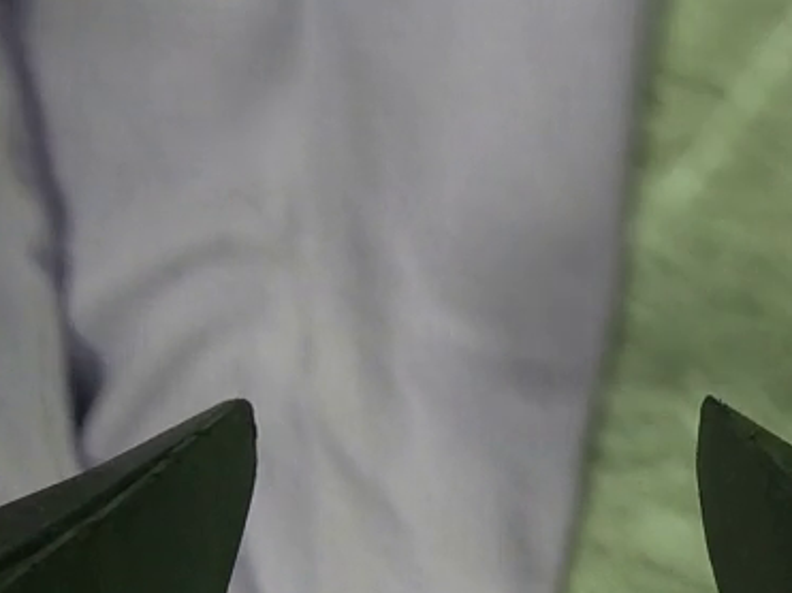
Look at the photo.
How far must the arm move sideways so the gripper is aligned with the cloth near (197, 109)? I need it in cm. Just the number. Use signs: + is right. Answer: -6.7
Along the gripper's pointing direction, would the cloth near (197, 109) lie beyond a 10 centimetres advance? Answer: nope
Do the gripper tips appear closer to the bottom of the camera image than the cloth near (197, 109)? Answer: yep
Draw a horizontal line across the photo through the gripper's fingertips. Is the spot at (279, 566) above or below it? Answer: below
